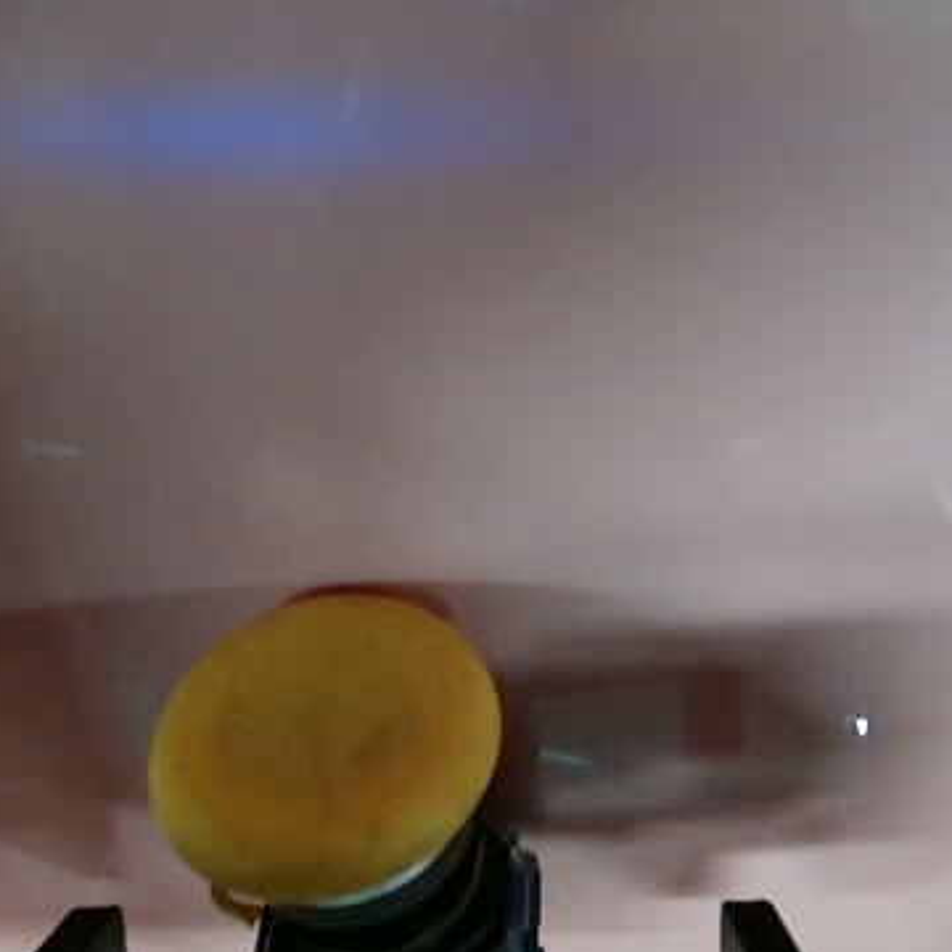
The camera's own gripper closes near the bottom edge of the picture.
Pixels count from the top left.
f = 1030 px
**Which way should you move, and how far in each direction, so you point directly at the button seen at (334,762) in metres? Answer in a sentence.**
Aiming the tool tip at the button seen at (334,762) without moving forward requires 0.006 m to the left and 0.043 m up.

